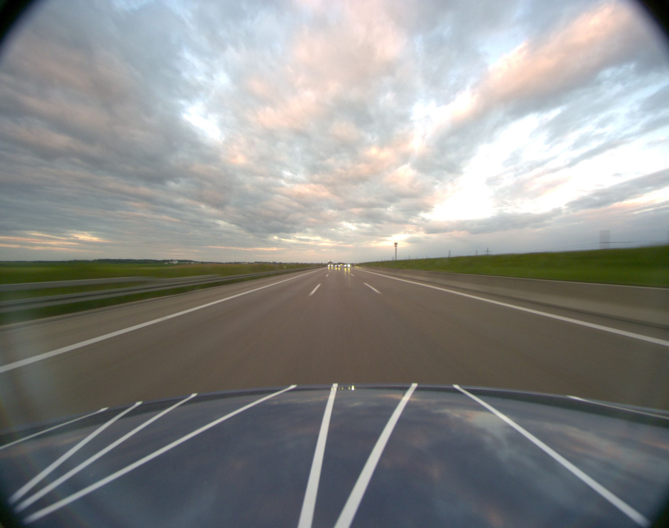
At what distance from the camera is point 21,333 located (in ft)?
20.7

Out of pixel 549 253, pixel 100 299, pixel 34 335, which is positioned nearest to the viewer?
pixel 34 335

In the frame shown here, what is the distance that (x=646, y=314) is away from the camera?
17.4 ft

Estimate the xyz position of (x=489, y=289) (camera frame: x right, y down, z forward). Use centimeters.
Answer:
(704, 107, 1076)

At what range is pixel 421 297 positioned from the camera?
1096 centimetres

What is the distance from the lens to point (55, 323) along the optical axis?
722 cm

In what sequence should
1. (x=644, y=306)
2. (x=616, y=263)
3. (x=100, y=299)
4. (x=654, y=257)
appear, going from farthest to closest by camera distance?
(x=616, y=263), (x=654, y=257), (x=100, y=299), (x=644, y=306)

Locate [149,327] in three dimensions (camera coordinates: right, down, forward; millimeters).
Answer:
(-5253, 1718, 6624)

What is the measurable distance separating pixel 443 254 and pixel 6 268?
8207 cm

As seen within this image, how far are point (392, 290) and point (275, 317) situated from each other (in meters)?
7.82

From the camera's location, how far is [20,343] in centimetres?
546

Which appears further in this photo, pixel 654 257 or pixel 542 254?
pixel 542 254

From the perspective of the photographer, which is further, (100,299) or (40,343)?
(100,299)

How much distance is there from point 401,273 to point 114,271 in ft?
76.0

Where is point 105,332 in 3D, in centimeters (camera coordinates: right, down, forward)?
(-612, 174, 623)

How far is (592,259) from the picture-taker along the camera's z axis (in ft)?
92.8

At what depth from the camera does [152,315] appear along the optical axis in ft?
27.0

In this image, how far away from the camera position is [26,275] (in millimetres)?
9390

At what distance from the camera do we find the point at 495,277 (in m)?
10.8

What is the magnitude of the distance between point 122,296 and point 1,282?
3610 millimetres

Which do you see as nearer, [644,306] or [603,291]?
[644,306]

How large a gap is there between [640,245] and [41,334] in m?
46.8

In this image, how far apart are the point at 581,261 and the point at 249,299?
1545 inches
